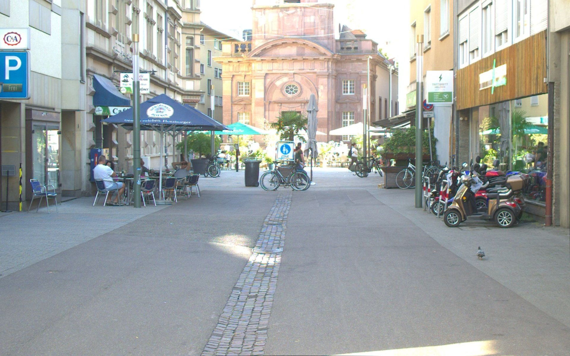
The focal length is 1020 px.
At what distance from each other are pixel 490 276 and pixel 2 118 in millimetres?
14682

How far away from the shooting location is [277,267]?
1443cm

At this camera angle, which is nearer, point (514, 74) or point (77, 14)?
point (514, 74)

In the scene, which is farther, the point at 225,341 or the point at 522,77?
the point at 522,77

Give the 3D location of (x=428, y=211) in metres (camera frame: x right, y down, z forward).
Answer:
(3.56, 0.90, 24.91)

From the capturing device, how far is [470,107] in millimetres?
30202

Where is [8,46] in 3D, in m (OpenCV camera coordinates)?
(-5.88, -2.73, 21.79)

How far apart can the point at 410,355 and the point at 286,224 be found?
13513mm

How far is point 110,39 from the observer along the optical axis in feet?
110

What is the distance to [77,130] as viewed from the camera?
98.2 feet

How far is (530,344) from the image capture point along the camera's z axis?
8.21m

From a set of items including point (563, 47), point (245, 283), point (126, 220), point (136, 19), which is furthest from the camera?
point (136, 19)

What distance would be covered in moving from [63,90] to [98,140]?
4.30 m

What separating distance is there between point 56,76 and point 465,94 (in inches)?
491

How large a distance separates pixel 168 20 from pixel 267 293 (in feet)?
124

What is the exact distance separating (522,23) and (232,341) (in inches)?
642

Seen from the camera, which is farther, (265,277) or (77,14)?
(77,14)

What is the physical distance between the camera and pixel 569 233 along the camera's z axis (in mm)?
18115

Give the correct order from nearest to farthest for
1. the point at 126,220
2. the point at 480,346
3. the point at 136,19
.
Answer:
the point at 480,346
the point at 126,220
the point at 136,19

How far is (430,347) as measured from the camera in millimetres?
8172

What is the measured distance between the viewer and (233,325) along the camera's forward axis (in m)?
9.29

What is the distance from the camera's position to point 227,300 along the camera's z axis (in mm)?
10779

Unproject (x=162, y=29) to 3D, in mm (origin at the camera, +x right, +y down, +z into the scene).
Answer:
(-5398, -6420, 45375)
